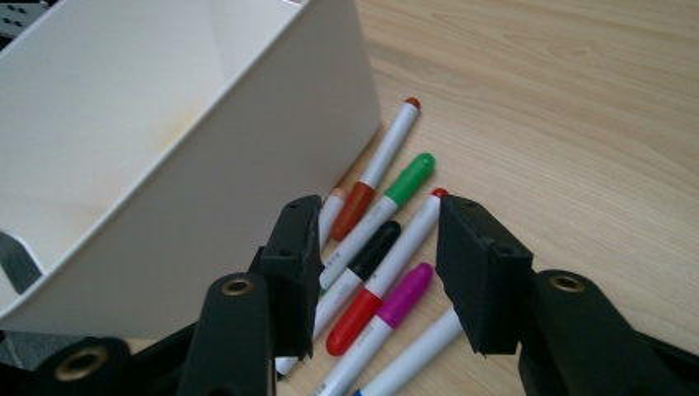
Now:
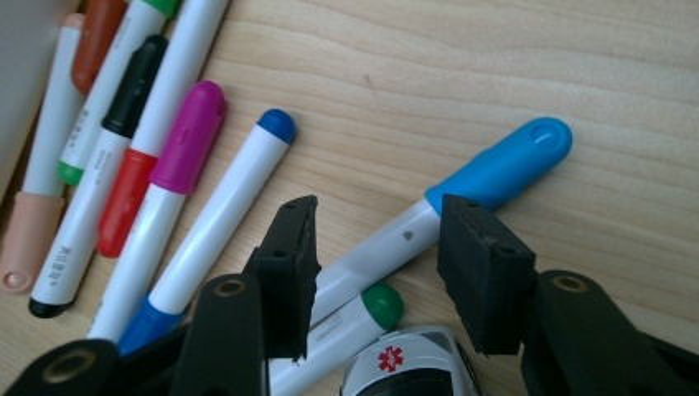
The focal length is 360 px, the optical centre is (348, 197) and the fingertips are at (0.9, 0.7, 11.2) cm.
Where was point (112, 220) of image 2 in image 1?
[342, 331]
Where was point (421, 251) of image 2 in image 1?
out of view
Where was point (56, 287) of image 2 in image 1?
[288, 363]
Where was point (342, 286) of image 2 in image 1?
out of view
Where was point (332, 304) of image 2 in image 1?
out of view
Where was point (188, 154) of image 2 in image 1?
[403, 304]
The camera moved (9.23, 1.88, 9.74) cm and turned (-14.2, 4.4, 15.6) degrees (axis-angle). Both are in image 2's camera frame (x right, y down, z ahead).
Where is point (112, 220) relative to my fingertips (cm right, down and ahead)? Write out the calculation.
In image 1: (342, 331)
Lens distortion: small
Corrected for the turn = (342, 331) rotated by (14.2, -4.4, -15.6) degrees = (338, 238)
Parallax in x = 338 - 112 = 226 px
Pixels from centre = 338 - 348 = -10 px
Depth = (focal length * move right - pixels from centre * move ahead) / parallax = (360 * 9.23 - (-10) * 9.74) / 226 = (3322.8 - (-97.4)) / 226 = 3420.2 / 226 = 15.1 cm
Right of the camera = (x - centre x) * depth / focal length = (112 - 348) * 15.1 / 360 = -9.9 cm
Down from the camera = (y - centre y) * depth / focal length = (220 - 197) * 15.1 / 360 = 1.0 cm
Offset = (right, down, depth) - fingertips = (-9.9, 1.0, 15.1) - (0.9, 0.7, 11.2) = (-10.8, 0.3, 3.9) cm
Would the fingertips close on that exact spot? no
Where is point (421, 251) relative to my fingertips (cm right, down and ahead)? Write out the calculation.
In image 1: out of view, so can't triangulate
Depth ~ 11.8 cm
Right of the camera = (x - centre x) * depth / focal length = (421 - 348) * 11.8 / 360 = 2.4 cm
Down from the camera = (y - centre y) * depth / focal length = (251 - 197) * 11.8 / 360 = 1.8 cm
Offset = (right, down, depth) - fingertips = (2.4, 1.8, 11.8) - (0.9, 0.7, 11.2) = (1.5, 1.1, 0.6) cm
Would the fingertips close on that exact spot? maybe
